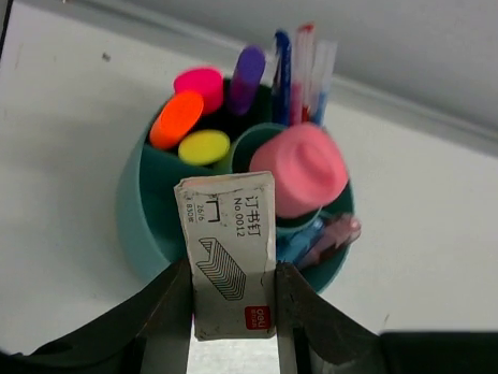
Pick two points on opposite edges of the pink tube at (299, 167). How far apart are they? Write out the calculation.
Real size ≈ 4.2 cm
Endpoints: (278, 133), (323, 206)
Apparent size = √((323 - 278)² + (206 - 133)²) = 86 px
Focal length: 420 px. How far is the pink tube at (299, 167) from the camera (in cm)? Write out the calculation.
Distance from the camera = focal length × real size / apparent size = 420 × 4.2 / 86 = 20.5 cm
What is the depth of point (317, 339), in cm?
7.8
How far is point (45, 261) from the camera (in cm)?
27.7
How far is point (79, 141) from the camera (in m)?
0.306
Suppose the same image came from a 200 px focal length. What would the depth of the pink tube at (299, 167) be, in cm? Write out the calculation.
Distance from the camera = focal length × real size / apparent size = 200 × 4.2 / 86 = 9.8 cm
